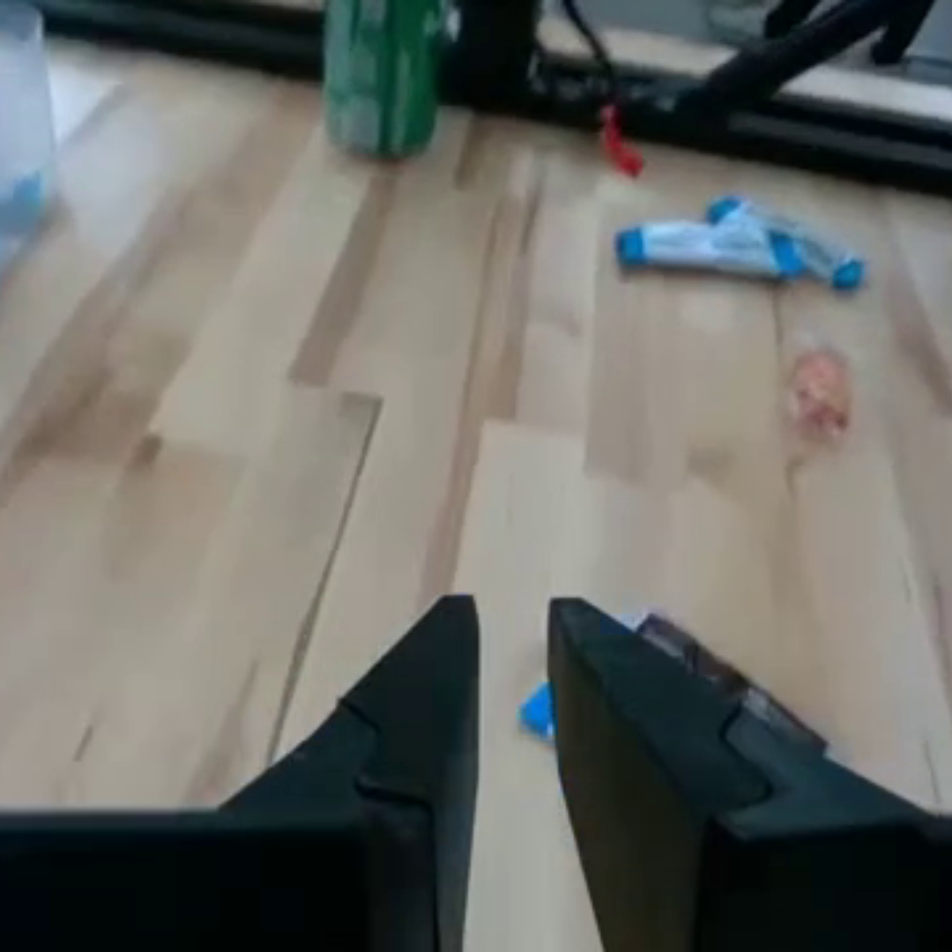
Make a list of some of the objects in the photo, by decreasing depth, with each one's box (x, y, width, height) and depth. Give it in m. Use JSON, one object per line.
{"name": "blue and white packet", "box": [706, 196, 159, 95], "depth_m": 0.458}
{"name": "blue and white packet", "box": [614, 217, 190, 63], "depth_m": 0.455}
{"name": "green soda can", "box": [323, 0, 121, 159], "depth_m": 0.450}
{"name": "small orange wrapped candy", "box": [788, 344, 64, 98], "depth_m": 0.391}

